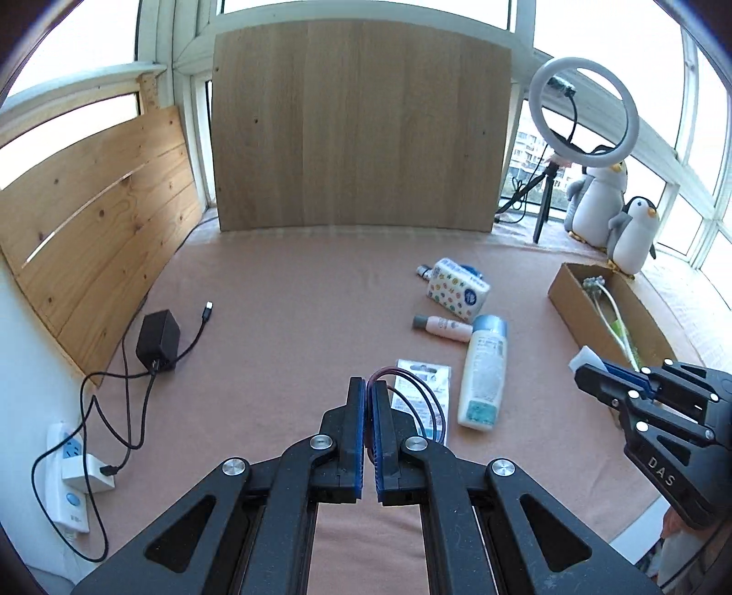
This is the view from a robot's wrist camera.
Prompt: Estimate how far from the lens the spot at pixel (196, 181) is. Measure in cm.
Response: Its depth is about 47.8 cm.

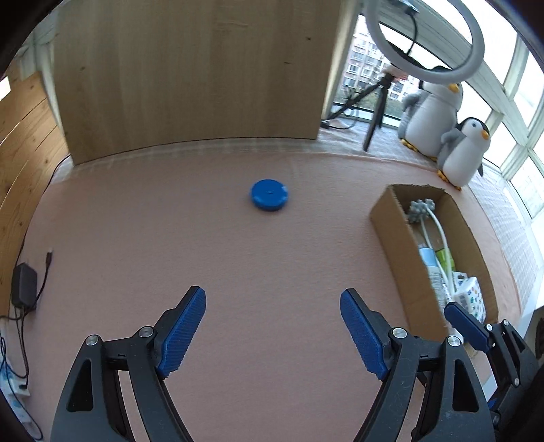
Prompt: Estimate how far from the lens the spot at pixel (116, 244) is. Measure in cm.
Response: Its depth is about 21.5 cm.

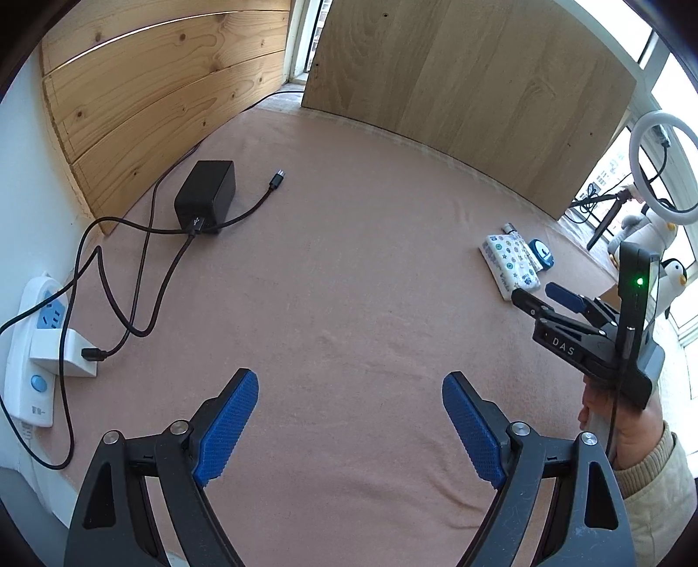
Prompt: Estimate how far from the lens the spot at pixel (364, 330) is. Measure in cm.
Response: Its depth is about 20.1 cm.

